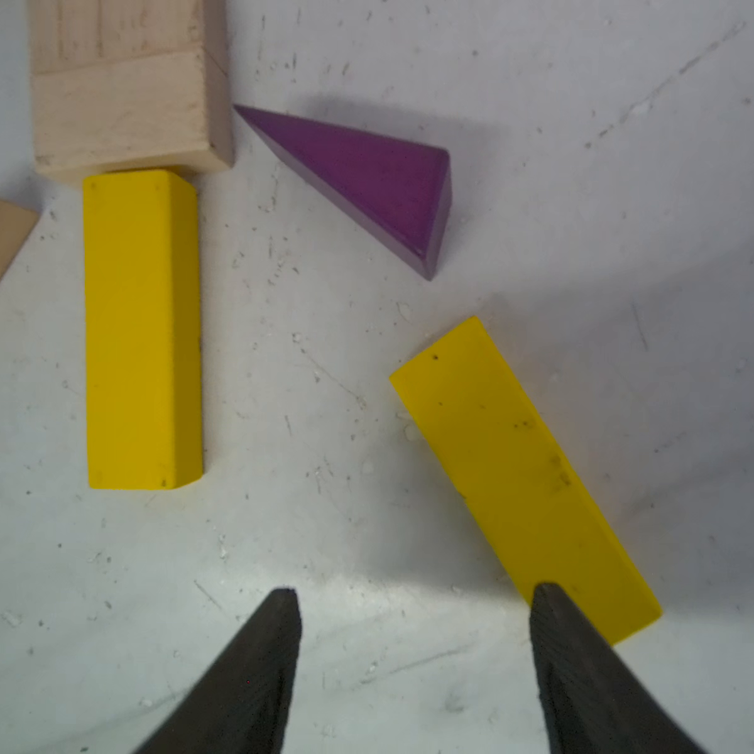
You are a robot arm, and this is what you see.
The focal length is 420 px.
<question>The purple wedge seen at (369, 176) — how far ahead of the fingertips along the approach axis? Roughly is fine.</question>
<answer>6 centimeters</answer>
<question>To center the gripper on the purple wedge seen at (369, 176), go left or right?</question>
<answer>Left</answer>
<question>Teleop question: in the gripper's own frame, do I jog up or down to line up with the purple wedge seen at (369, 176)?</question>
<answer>Up</answer>
